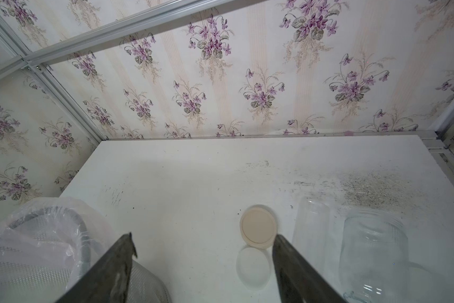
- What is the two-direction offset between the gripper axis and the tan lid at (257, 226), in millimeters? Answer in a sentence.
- In the gripper frame, pointing the fingers straight at the tan lid at (257, 226) calls for a shift of 125 millimeters to the right and 253 millimeters down.
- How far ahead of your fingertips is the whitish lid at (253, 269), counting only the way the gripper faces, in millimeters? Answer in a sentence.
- Only counting the approach direction, the whitish lid at (253, 269) is forward of the fingertip plane by 155 millimeters.
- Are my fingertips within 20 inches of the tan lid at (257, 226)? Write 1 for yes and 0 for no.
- 1
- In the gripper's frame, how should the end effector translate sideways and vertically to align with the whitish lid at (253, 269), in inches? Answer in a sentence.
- The alignment correction needed for the whitish lid at (253, 269) in gripper coordinates is 4.1 inches to the right and 11.3 inches down.
